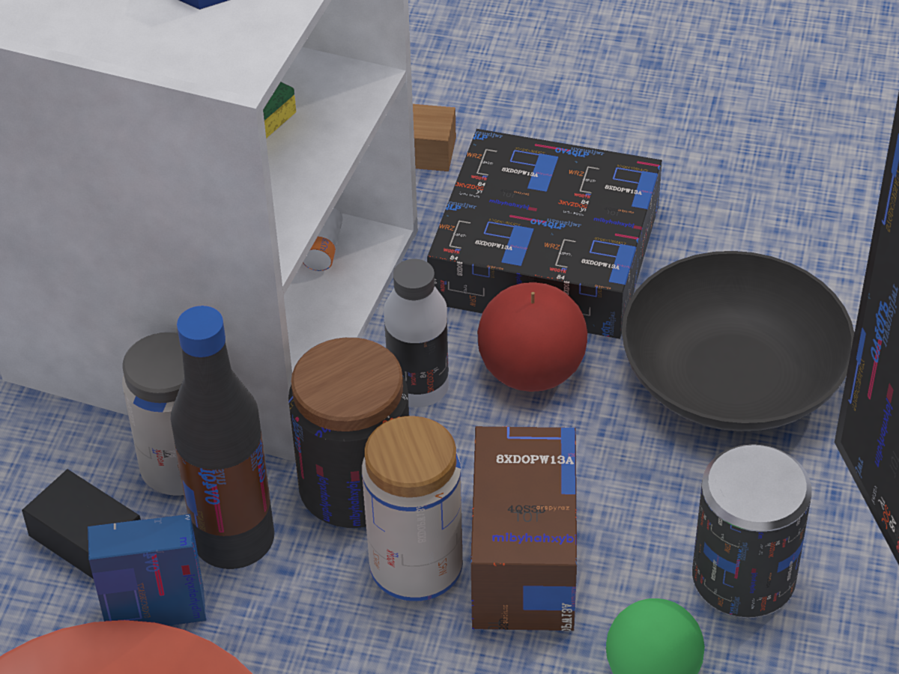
Estimate, in the real 3D scene, the distance from the bottle at (418, 332) to the jar at (413, 508).
around 0.19 m
Estimate the physical length of the can at (751, 530) from the picture.
around 0.13 m
Tell me if the can at (751, 530) would slide into a 0.05 m opening without touching the sides.
no
Does the width of the bottle at (418, 332) exceed 0.03 m?
yes
How wide is the jar at (413, 508) where the fingers would close on it?
around 0.07 m
